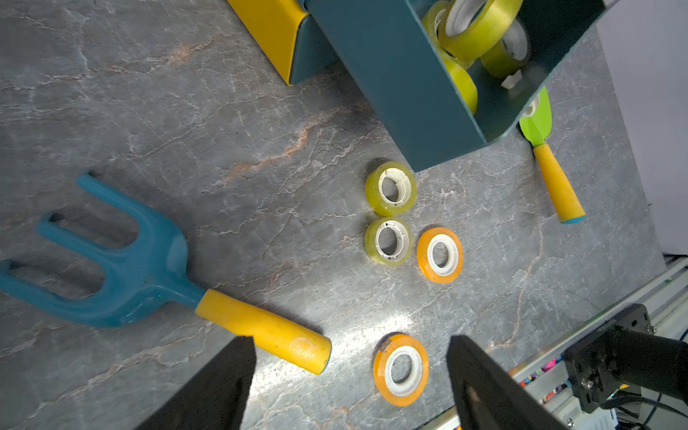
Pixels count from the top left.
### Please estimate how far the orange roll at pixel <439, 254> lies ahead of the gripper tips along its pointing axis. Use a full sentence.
Measured along the approach axis, the fingertips are short of the orange roll at pixel <439, 254> by 14.9 centimeters.

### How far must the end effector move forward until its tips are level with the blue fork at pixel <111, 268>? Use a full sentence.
The remaining forward travel before the fingers are even with the blue fork at pixel <111, 268> is 5.6 centimeters.

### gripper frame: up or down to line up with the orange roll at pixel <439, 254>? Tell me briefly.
It's down.

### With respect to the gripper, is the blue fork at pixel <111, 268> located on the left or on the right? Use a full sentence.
To reach the blue fork at pixel <111, 268>, the hand has to go left.

